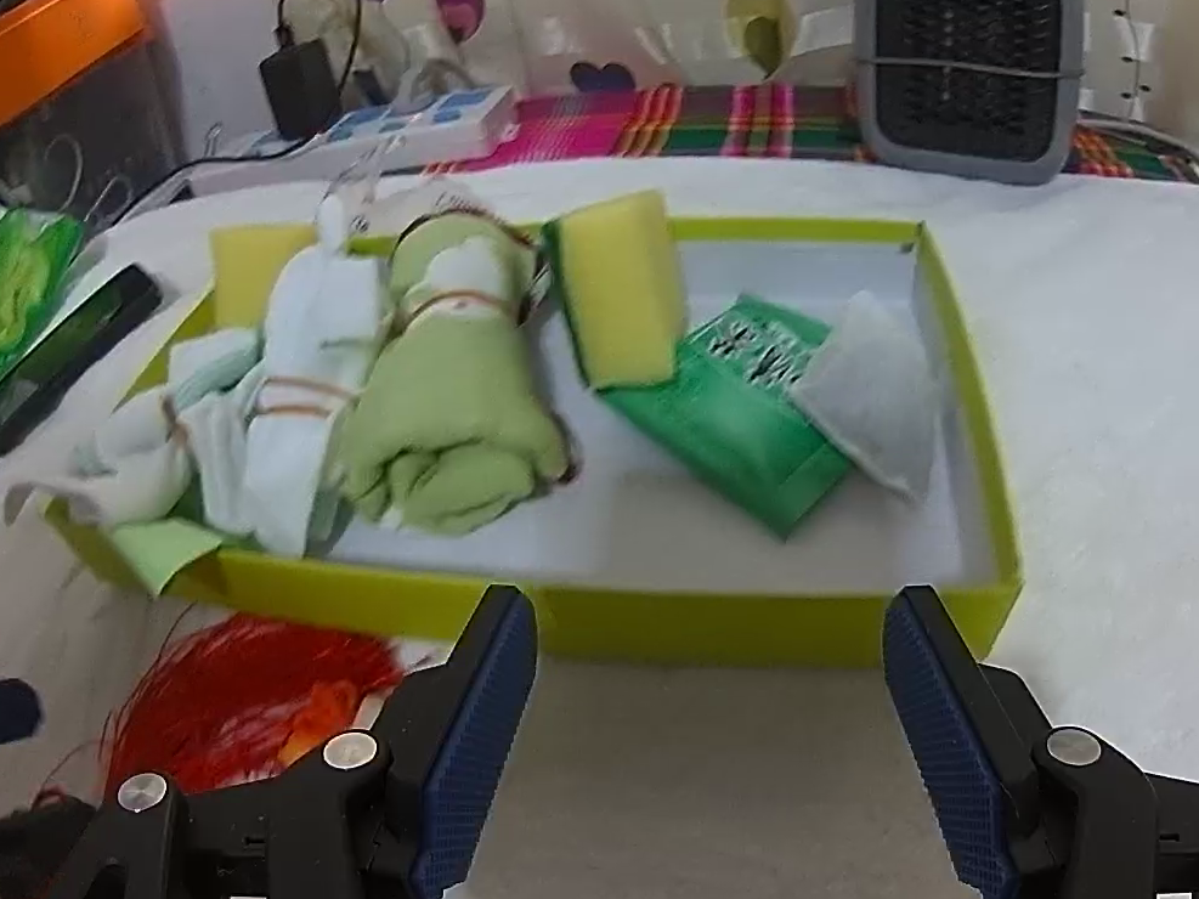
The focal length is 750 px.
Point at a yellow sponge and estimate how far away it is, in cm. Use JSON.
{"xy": [617, 269], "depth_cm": 19.4}
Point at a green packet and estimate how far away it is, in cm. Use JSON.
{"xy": [724, 417], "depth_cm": 20.8}
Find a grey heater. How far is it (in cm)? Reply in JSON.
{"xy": [967, 22], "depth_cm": 31.3}
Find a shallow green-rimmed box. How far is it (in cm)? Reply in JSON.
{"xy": [637, 565], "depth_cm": 18.9}
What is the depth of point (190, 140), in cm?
55.9
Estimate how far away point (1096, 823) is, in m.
0.061
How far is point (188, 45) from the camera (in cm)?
49.5
